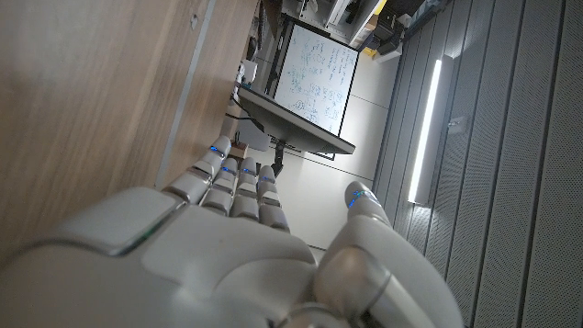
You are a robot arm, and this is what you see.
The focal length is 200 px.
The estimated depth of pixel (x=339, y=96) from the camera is 2.2 m.
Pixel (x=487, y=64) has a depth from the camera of 1.5 m.
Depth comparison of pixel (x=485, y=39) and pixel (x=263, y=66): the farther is pixel (x=263, y=66).
